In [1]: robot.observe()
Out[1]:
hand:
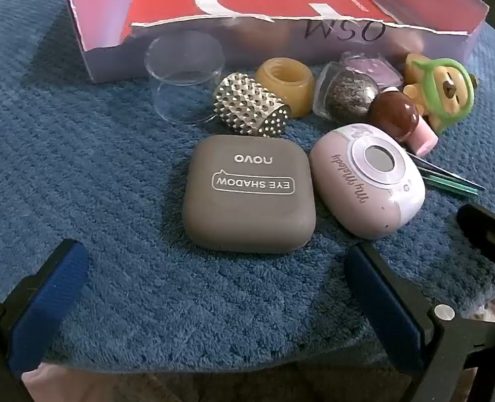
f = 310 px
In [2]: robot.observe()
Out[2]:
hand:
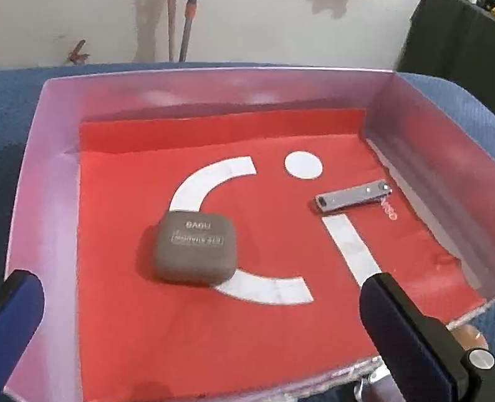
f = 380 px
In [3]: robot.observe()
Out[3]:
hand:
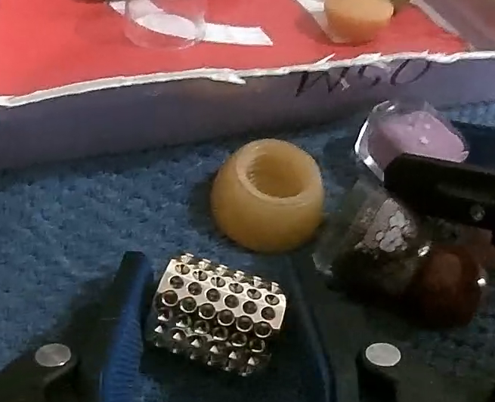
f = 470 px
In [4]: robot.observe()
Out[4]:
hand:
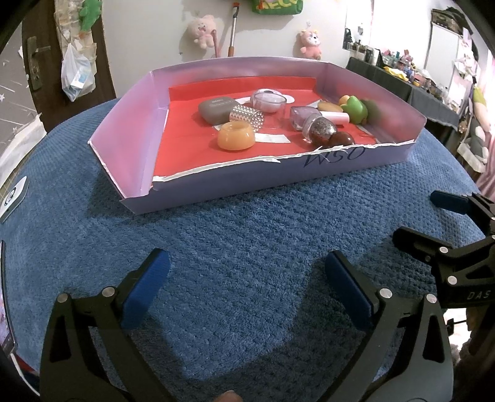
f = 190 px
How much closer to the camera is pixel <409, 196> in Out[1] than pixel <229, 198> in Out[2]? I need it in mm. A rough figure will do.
167
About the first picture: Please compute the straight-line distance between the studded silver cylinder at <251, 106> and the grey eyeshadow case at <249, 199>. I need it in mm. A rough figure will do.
49
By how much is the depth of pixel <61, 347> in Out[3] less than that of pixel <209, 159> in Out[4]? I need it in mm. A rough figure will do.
85
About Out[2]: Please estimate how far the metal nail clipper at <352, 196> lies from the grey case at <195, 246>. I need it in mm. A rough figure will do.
134
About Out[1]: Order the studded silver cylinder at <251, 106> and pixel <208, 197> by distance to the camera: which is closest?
pixel <208, 197>
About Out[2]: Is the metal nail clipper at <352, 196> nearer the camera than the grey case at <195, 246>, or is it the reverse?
grey case
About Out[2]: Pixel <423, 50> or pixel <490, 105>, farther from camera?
pixel <423, 50>
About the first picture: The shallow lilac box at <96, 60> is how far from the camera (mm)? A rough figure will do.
144
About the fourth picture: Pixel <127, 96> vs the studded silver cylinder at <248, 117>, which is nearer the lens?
pixel <127, 96>
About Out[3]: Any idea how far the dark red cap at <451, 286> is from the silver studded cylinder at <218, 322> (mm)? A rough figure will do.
69
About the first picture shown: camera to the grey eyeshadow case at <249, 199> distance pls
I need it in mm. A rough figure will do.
110
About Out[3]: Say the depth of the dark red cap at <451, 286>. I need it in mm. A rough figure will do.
126
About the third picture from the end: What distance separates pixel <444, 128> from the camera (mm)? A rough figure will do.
294
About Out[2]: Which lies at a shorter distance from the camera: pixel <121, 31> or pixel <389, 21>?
pixel <121, 31>
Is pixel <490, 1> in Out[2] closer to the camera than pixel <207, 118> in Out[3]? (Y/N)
N
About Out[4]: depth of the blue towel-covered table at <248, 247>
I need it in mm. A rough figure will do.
115
